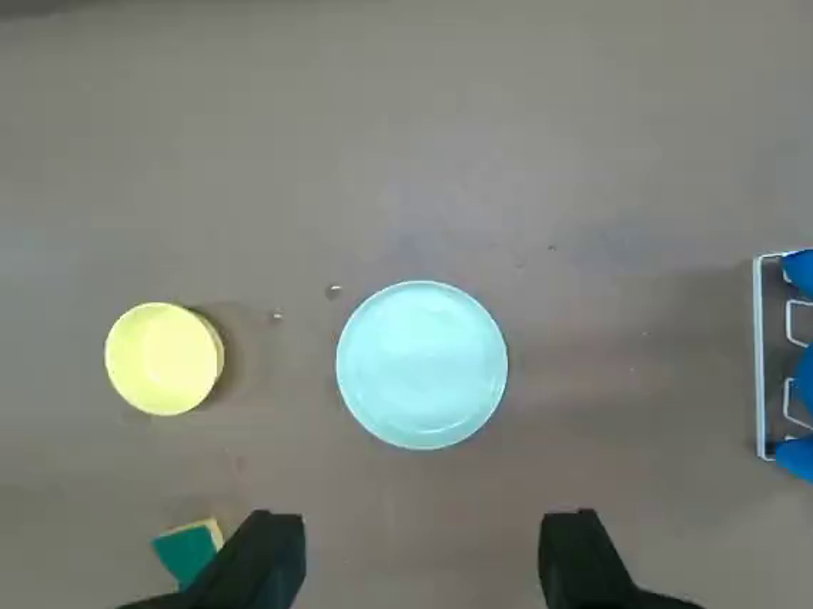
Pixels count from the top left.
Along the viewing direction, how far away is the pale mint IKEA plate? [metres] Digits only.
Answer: 0.605
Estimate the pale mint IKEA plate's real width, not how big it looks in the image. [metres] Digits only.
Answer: 0.183
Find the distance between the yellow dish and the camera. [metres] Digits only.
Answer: 0.610
